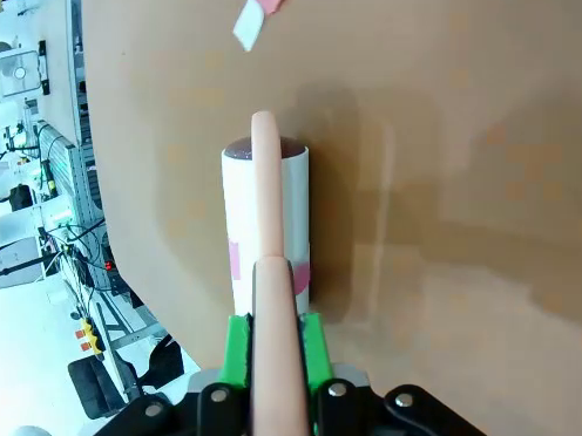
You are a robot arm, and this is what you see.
- nearer item, pixel (316, 414) vs pixel (479, 186): Pixel (316, 414)
- pixel (492, 150) distance from viewpoint: 5.6 inches
- camera-nearest of pixel (505, 8) and pixel (419, 12): Pixel (505, 8)
